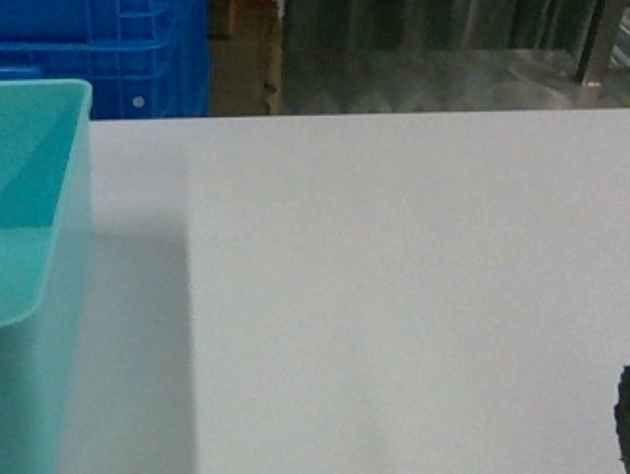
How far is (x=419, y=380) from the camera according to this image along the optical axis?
40.5cm

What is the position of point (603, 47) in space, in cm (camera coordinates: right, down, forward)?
(50.8, -33.8, 146.8)

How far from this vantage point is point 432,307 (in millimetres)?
460

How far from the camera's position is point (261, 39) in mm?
1114

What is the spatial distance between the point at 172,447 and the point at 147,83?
41.7cm

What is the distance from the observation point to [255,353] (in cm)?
41.0

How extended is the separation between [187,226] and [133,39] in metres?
0.24

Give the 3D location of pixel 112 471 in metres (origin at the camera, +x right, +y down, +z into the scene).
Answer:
(-0.090, 0.105, 0.333)

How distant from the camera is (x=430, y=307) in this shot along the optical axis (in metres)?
0.46

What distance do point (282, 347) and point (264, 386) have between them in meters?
0.03

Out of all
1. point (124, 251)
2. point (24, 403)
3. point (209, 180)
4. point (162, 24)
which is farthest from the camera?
point (162, 24)

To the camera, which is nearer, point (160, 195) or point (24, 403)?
point (24, 403)

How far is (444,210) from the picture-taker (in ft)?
1.83

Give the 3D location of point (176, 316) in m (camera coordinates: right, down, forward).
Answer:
(-0.079, 0.045, 0.428)

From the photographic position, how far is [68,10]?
64.6cm

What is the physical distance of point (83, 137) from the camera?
0.40 metres

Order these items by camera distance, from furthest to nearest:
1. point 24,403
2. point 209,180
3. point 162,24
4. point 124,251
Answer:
point 162,24
point 209,180
point 124,251
point 24,403

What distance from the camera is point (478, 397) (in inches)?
15.65

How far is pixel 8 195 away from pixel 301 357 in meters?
0.21

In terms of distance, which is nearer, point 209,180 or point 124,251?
point 124,251

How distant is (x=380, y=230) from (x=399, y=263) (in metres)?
0.04

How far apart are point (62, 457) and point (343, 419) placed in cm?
13.4

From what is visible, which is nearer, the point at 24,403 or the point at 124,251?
the point at 24,403
